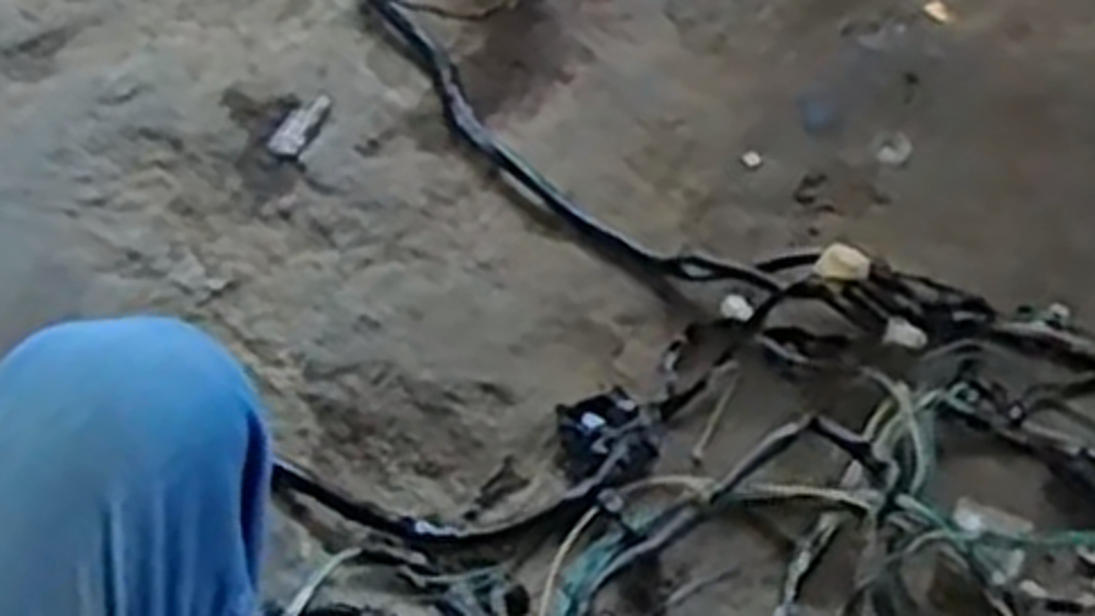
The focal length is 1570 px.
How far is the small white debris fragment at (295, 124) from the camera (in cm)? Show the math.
Endpoints: (326, 95), (276, 158)
Physical size ≈ 5.5 cm
Size in the image = √((326 - 276)² + (158 - 95)²) = 80 px
Distance from the camera = focal length × physical size / size in the image = 1570 × 5.5 / 80 = 107.9 cm
